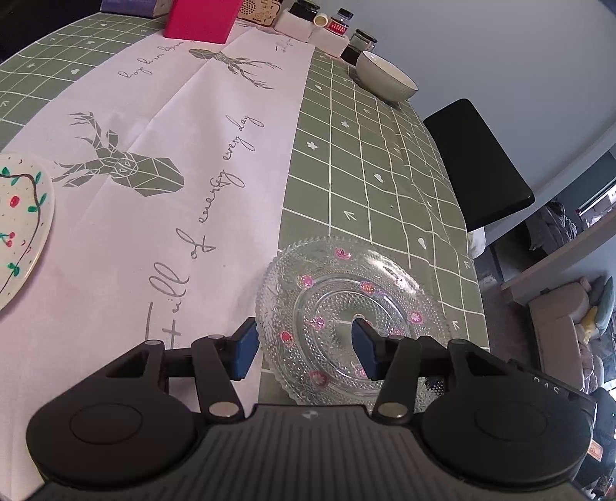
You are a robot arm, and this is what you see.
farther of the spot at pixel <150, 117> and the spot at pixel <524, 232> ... The spot at pixel <524, 232>
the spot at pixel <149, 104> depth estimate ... 9 inches
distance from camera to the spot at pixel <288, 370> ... 6 inches
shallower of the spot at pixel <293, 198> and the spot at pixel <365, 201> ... The spot at pixel <293, 198>
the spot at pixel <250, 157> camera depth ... 10 inches
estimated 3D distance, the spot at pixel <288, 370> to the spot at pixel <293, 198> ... 6 inches
